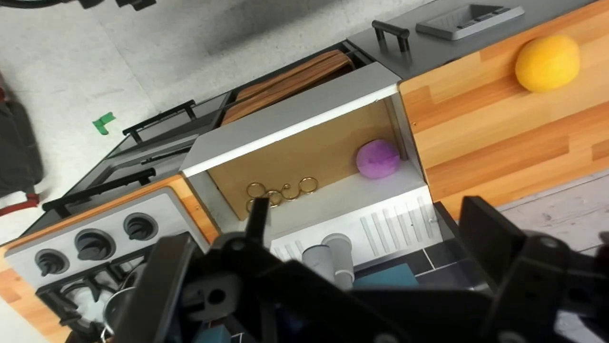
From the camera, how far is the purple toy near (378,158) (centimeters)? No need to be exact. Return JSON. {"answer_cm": 58}
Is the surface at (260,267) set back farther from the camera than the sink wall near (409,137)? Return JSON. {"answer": false}
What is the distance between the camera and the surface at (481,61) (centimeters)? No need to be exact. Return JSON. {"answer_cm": 45}
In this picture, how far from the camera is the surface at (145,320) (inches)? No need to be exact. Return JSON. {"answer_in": 3}
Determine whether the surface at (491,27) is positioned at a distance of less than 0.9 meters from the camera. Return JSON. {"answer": true}
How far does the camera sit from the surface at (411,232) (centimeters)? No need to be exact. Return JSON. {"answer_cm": 56}
